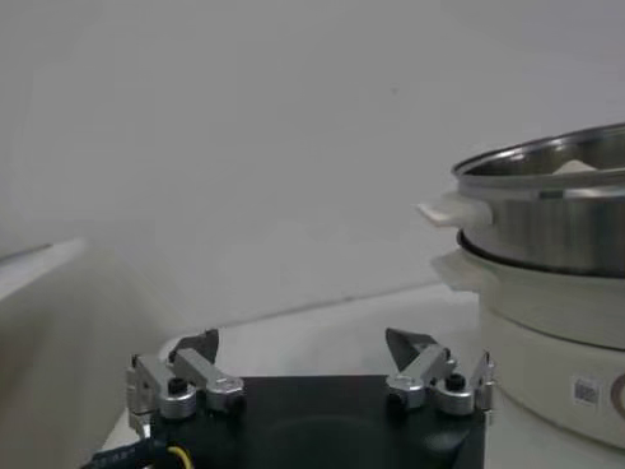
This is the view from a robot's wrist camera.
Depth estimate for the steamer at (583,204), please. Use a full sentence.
In camera coordinates, the steamer at (583,204) has a depth of 29.1 cm.
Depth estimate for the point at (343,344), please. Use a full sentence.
In camera coordinates, the point at (343,344) has a depth of 57.7 cm.
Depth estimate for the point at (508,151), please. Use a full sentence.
In camera coordinates, the point at (508,151) has a depth of 49.9 cm.
